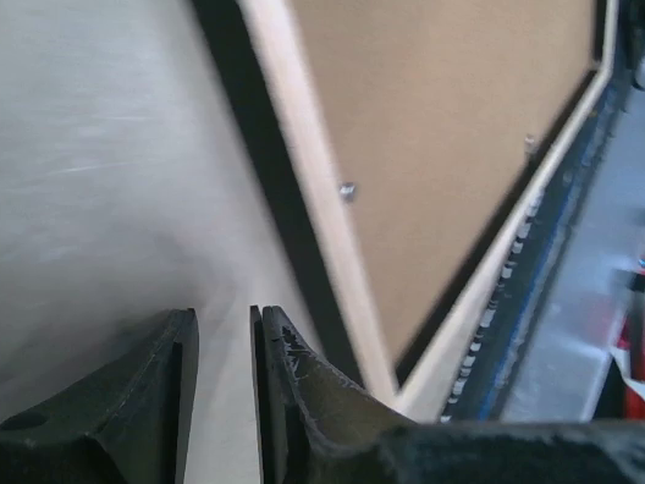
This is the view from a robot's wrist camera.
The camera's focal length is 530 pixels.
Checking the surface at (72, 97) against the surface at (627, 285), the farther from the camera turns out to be the surface at (627, 285).
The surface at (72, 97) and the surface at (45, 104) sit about 6 millimetres from each other.
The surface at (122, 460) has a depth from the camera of 62 millimetres.
